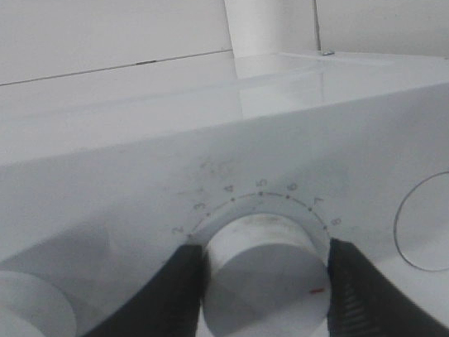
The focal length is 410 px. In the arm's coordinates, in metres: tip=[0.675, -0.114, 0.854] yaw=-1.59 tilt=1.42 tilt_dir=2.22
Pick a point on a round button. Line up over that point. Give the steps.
Round button: pixel (444, 222)
Where the gripper would land: (264, 277)
Offset right in the picture ≈ -0.009 m, after correcting for the viewing angle (in raw pixels, the point is right of the landing spot)
Offset up in the picture ≈ -0.006 m, after correcting for the viewing angle (in raw pixels, the point is above the landing spot)
Picture right, in the arm's axes = (cos(yaw), sin(yaw)) = (cos(-1.59), sin(-1.59)) = (-0.019, -1.000)
Picture up, in the arm's axes = (-sin(yaw), cos(yaw)) = (1.000, -0.019)
Move = offset right × picture right + offset up × picture up = -0.009 × (-0.019, -1.000) + (-0.006) × (1.000, -0.019) = (-0.006, 0.009) m
New position = tip + move = (0.675, -0.114) + (-0.006, 0.009) = (0.669, -0.105) m
Distance to move = √((-0.006)² + 0.009²) = 0.011 m
Lined up already (within 0.02 m)? 0.011 < 0.02, so yes
